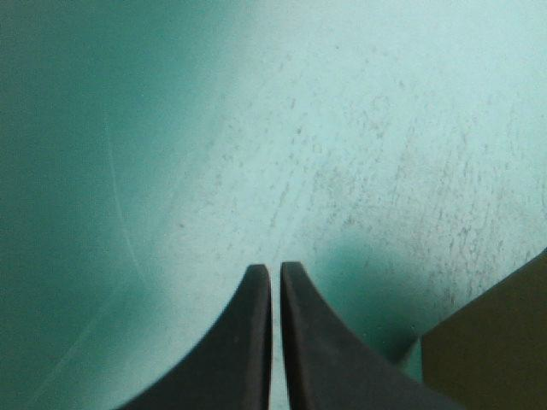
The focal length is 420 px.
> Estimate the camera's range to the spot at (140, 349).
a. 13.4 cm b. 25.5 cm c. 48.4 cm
b.
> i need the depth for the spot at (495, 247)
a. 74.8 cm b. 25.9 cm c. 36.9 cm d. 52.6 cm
c.
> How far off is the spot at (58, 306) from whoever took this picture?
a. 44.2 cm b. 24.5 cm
b.
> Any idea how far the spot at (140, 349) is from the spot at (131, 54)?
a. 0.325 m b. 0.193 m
b.
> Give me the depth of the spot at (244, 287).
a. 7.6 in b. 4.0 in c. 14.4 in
b.
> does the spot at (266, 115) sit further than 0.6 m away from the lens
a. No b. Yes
a.
